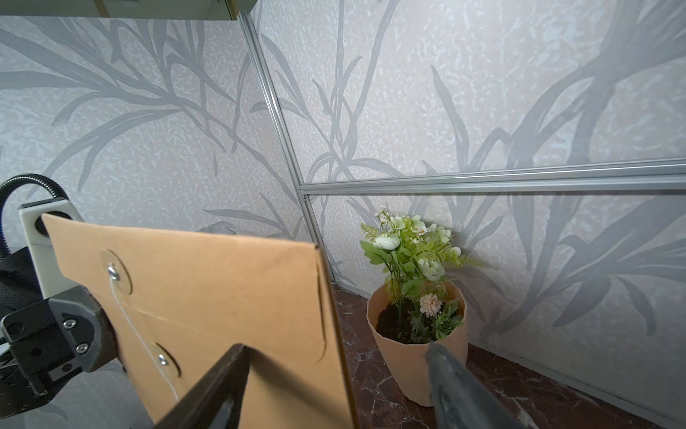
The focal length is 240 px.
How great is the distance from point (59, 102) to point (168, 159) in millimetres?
226

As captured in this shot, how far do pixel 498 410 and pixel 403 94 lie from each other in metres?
0.550

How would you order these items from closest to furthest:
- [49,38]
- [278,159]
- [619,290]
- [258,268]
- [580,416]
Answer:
1. [258,268]
2. [619,290]
3. [580,416]
4. [49,38]
5. [278,159]

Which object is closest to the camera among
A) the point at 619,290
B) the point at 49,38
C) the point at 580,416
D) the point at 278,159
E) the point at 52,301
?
the point at 52,301

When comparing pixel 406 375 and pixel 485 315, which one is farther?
pixel 485 315

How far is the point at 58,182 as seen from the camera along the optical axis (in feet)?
1.822

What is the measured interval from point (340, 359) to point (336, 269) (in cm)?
94.7

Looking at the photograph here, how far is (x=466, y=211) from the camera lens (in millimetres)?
518

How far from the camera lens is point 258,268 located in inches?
2.84

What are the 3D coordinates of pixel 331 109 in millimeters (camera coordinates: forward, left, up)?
(683, 11, 280)

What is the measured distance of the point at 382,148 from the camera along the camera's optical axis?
61.3 cm

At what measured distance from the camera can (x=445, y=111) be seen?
0.472 metres

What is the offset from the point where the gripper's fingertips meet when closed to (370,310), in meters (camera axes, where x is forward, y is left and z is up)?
(0.447, -0.078, -0.147)

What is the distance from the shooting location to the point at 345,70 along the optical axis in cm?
59.8

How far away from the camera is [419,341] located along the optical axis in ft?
1.539

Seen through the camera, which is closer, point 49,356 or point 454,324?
point 49,356

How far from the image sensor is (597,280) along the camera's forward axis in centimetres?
40.1

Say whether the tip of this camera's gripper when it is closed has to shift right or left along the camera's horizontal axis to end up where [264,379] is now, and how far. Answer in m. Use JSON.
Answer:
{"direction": "left", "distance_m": 0.028}

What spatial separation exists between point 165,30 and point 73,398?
911 mm

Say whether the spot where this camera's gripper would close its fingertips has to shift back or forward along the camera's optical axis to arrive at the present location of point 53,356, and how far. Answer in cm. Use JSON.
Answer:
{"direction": "forward", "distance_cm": 10.5}

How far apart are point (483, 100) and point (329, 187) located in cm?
48.0

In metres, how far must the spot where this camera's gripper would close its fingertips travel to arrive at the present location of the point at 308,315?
0.037

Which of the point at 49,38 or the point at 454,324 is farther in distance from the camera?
the point at 49,38

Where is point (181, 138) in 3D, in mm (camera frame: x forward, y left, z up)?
(701, 447, 208)

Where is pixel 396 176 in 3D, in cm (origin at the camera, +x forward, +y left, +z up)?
(61.4, -15.6, 9.3)

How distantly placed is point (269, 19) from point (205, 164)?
44.6cm

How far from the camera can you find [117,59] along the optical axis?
1.983 ft
